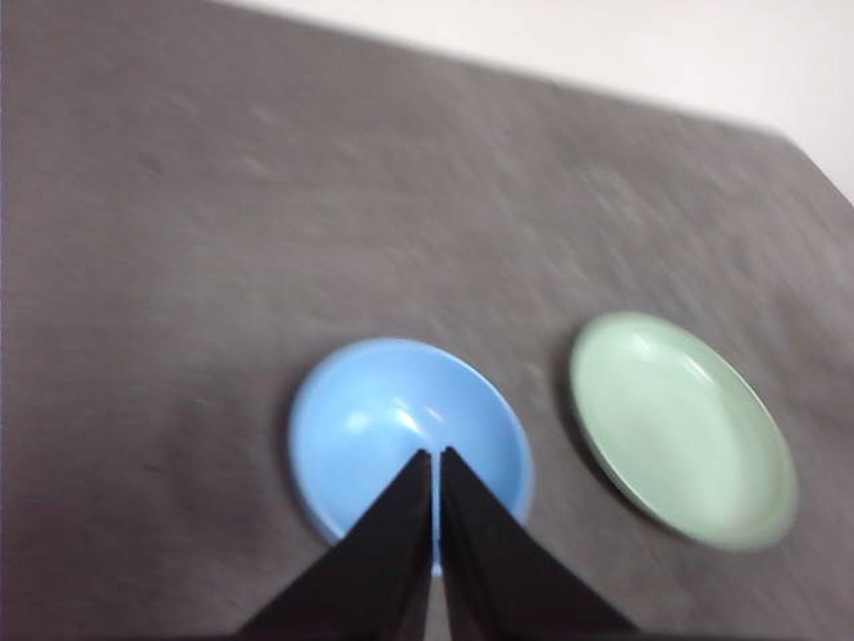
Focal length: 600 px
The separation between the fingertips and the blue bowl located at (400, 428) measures 26.1 cm.
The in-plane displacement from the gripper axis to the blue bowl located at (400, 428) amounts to 2.4 cm to the left and 12.5 cm down.
